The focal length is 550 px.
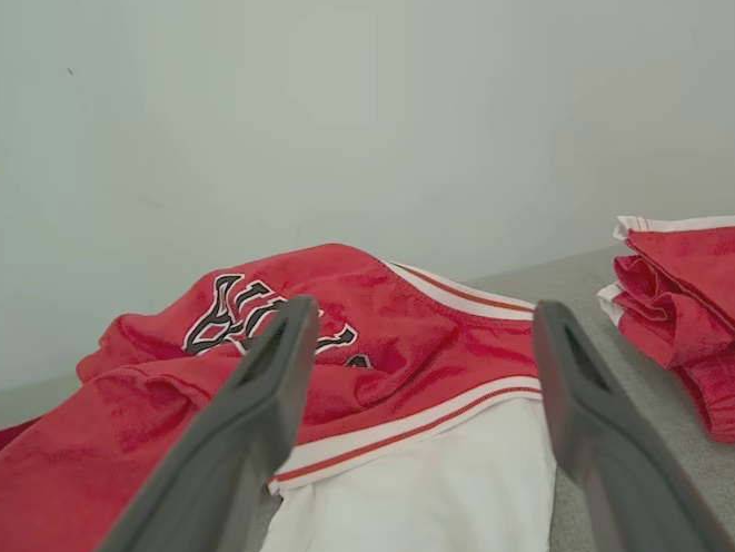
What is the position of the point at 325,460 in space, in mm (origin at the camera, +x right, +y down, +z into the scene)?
(-20, 89, 270)

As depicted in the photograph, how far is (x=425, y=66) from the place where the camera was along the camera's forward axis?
2.044 feet

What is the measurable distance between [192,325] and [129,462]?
0.09 metres

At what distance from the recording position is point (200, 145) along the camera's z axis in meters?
0.67

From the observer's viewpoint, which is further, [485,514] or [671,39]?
[671,39]

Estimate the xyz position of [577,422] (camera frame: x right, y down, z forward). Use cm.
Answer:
(3.2, 2.2, 8.0)

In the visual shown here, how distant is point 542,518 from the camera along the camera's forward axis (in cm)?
22.1

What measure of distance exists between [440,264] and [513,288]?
300 millimetres

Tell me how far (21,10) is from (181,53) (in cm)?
17.2

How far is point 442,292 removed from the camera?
0.33m

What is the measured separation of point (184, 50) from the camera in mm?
634

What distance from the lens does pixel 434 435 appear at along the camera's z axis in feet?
0.92

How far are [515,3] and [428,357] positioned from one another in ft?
1.54

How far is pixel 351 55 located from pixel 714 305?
0.50m

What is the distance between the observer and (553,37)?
0.60 m

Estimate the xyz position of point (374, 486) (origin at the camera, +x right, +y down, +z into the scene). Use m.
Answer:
(0.003, 0.101, 0.263)

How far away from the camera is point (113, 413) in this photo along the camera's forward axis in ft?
0.92

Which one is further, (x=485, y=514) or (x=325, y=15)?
(x=325, y=15)

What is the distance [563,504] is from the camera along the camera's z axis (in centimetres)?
22.7

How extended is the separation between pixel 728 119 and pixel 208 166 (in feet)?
2.08
